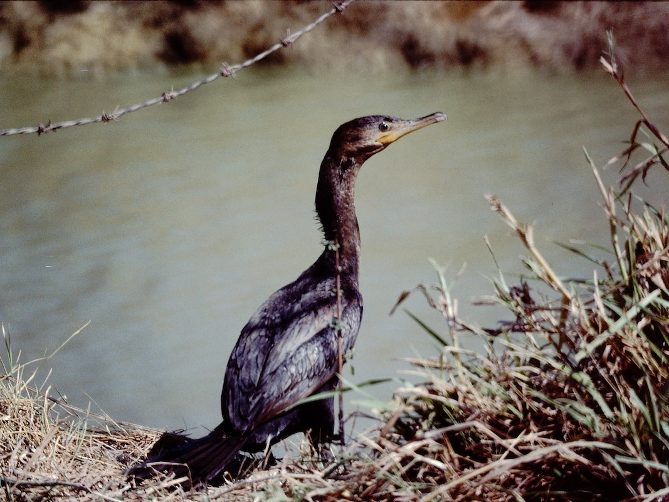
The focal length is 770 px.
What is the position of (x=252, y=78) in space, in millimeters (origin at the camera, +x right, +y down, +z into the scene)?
(-414, -874, 3911)

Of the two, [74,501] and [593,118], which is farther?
[593,118]

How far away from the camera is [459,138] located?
12.0ft

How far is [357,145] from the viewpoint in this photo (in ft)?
9.80

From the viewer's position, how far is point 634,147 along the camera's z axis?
86.8 inches

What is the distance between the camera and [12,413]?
2.77 meters

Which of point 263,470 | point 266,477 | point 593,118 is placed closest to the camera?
point 266,477

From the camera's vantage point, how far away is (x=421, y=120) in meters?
2.94

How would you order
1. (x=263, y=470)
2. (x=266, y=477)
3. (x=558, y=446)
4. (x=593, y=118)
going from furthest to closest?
(x=593, y=118) > (x=263, y=470) > (x=266, y=477) > (x=558, y=446)

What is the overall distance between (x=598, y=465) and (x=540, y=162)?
197 centimetres

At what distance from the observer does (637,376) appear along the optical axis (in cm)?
193

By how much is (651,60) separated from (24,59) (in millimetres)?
3037

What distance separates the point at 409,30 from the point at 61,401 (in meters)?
2.24

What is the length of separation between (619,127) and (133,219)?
231cm

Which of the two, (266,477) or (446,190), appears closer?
(266,477)

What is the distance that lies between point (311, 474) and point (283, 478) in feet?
0.57

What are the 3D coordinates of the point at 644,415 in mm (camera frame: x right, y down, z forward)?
(689, 365, 1716)

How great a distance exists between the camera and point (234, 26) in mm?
3694

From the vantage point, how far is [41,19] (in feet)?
12.5

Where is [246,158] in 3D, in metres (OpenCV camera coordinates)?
(-0.43, -0.45, 3.78)

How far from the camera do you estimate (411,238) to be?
3.50 meters

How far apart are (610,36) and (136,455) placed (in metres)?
2.20
